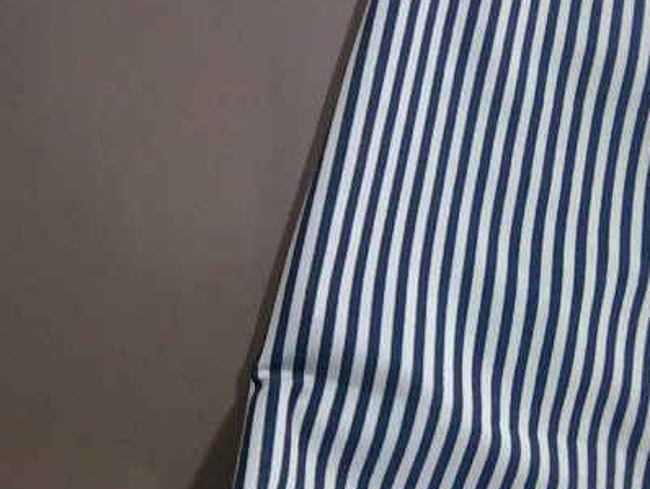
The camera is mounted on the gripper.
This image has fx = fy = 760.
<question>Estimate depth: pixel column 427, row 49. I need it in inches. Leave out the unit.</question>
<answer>9.0</answer>
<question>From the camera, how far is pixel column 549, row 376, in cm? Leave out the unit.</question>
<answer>22.6</answer>
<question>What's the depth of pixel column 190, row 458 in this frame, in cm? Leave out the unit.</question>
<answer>21.0</answer>
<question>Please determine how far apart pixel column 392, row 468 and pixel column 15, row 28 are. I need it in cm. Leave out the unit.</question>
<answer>16.4</answer>
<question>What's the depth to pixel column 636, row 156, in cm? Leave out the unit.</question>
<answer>23.6</answer>
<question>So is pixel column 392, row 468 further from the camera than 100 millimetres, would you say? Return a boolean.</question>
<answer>True</answer>
